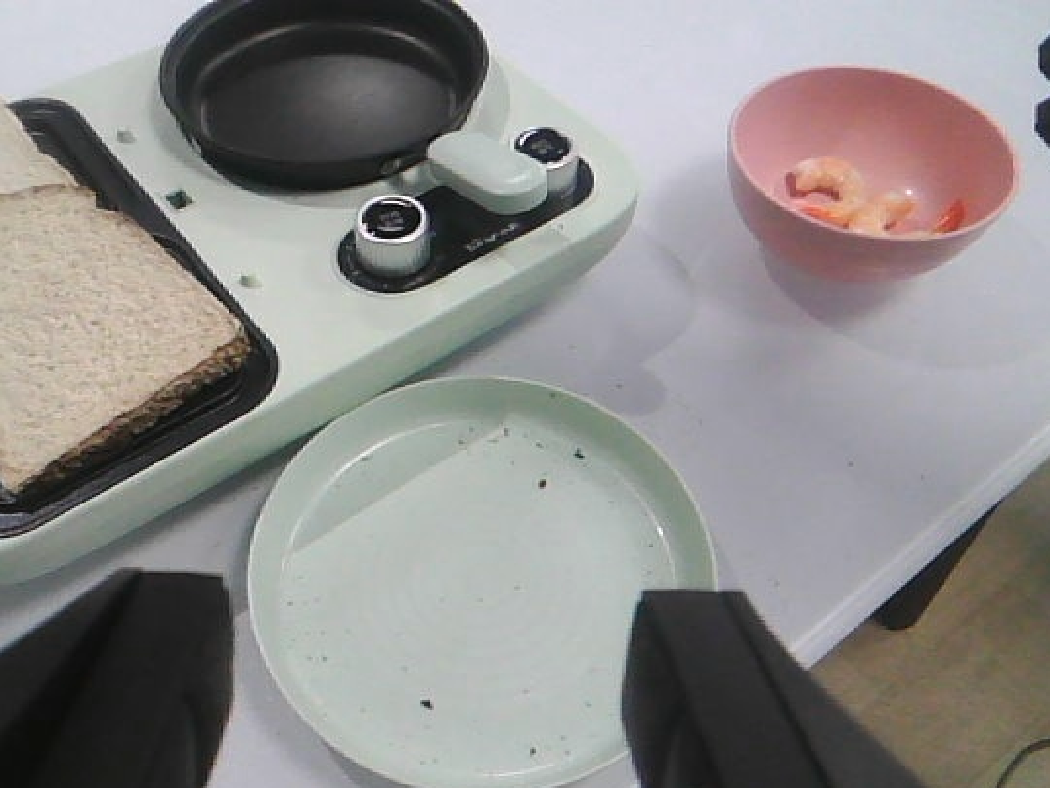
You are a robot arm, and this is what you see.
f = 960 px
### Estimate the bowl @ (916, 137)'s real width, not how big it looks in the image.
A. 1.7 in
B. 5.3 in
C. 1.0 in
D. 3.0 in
B. 5.3 in

